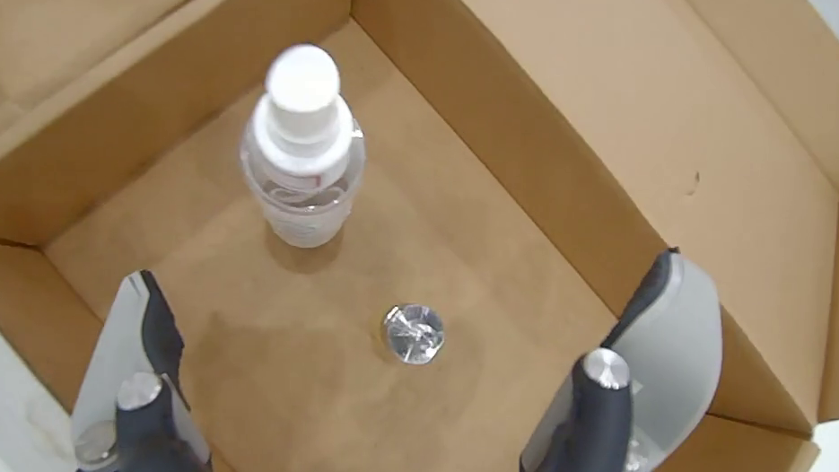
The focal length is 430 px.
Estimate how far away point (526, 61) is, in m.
0.182
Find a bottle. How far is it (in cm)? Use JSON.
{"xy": [303, 144], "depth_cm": 10.5}
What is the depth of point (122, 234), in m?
0.208
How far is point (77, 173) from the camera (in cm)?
18.1
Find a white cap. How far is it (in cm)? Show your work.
Position in the image: (303, 83)
Endpoints: (303, 45), (303, 144)
Span in pixels = 144 - 45 = 99 px
Real span ≈ 2.2 cm
Distance from the camera = focal length · real span / span in pixels = 430 · 2.2 / 99 = 9.6 cm
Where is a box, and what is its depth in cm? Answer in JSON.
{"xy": [574, 85], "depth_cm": 19.1}
